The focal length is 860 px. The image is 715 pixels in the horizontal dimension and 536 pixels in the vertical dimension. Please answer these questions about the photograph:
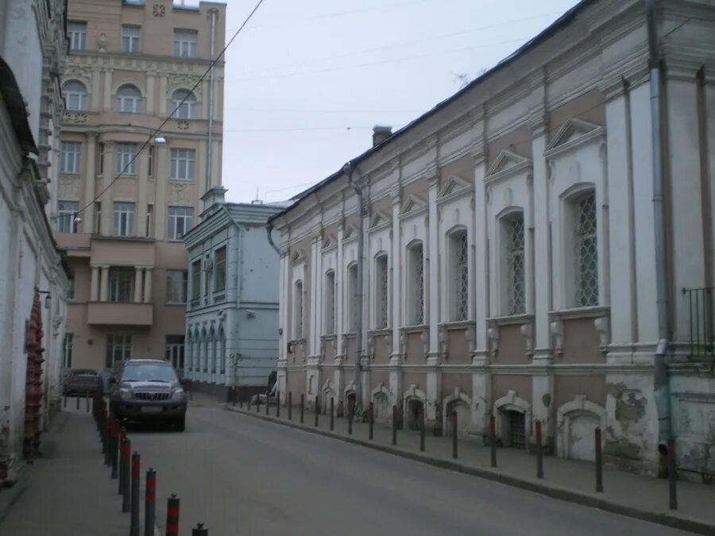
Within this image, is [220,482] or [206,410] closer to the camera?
[220,482]

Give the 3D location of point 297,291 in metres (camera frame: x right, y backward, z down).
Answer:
(-2.27, -32.66, 0.87)

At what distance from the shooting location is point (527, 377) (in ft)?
53.9

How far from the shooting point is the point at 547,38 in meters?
15.7

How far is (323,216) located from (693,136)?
17.2m

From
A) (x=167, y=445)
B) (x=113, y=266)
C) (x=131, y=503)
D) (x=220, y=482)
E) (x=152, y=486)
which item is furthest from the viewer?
(x=113, y=266)

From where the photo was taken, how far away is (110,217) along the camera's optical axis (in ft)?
165

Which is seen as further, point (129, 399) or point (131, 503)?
point (129, 399)

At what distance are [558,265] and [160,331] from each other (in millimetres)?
38452

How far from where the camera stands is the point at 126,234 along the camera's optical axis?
50.6 metres

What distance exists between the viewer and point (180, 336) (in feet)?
168

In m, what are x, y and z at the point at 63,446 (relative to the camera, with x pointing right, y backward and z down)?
(-5.92, -17.38, 3.59)

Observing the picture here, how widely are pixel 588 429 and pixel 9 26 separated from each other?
11.2m

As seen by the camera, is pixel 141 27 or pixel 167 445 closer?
pixel 167 445

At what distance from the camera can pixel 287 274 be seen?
33406 millimetres

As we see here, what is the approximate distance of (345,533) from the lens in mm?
8953

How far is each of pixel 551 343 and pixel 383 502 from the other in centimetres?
587

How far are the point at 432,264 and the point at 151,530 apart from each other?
563 inches

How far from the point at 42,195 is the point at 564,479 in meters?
10.2

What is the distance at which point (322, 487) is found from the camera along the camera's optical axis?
1227cm

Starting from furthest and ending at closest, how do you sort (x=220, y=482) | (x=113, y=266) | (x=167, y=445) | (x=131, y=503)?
(x=113, y=266)
(x=167, y=445)
(x=220, y=482)
(x=131, y=503)

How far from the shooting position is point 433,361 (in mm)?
20250

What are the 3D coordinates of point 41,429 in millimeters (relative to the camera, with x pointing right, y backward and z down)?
(-6792, -18594, 3486)
